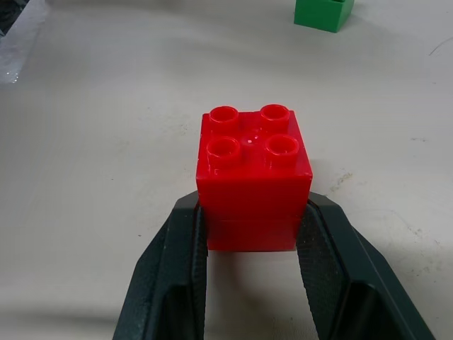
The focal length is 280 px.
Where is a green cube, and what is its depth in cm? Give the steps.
Pixel: (321, 14)
Edge pixels: (294, 16), (348, 16)
Apparent size = 348 - 294 = 54 px
Physical size ~ 3.4 cm
Distance from the camera = focal length * physical size / apparent size = 280 * 3.4 / 54 = 17.6 cm
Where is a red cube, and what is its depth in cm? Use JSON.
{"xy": [253, 170], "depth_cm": 7.4}
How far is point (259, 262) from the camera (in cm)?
9.2
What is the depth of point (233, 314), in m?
0.084
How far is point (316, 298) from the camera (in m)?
0.072
